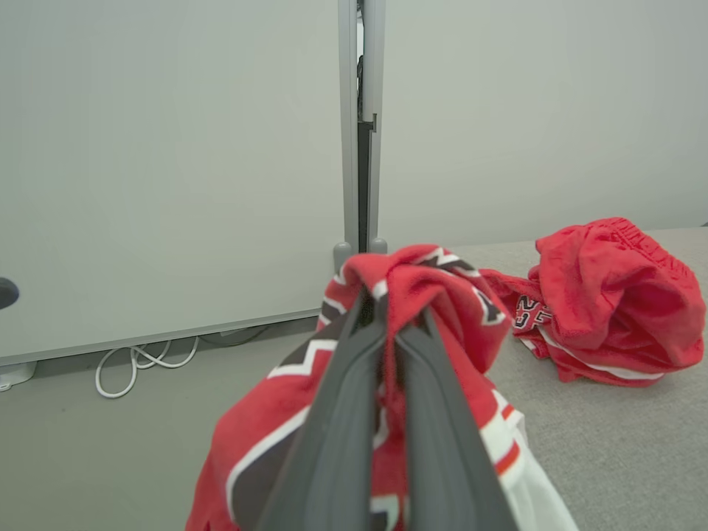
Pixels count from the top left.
How far off is the surface at (204, 304) from the surface at (642, 43), in cm? Round it.
108
What's the depth of the surface at (212, 68) in this frame, in cm? Round it.
59
In this picture, how far from the camera is the surface at (427, 88), in cm? Round it.
66
depth check: the surface at (642, 43) beyond the surface at (591, 358)? True or false?
true
Depth to the surface at (44, 265), please. In cm, please. Round it.
68
